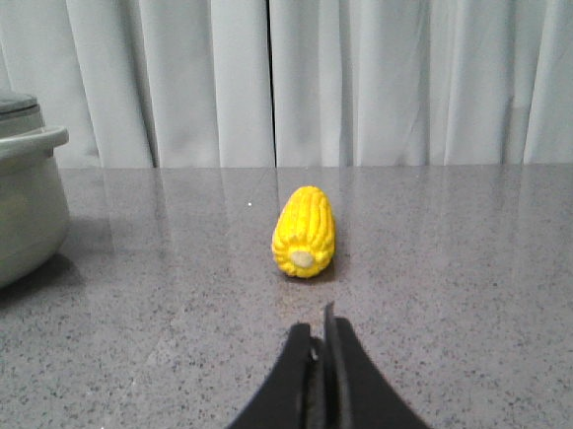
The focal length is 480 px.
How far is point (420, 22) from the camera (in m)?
0.69
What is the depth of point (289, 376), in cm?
8.7
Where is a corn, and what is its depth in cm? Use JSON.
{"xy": [303, 241], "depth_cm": 37.7}
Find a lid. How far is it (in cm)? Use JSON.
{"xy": [30, 101], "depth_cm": 39.0}
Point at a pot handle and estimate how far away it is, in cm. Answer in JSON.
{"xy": [42, 138], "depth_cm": 34.4}
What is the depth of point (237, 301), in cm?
36.4
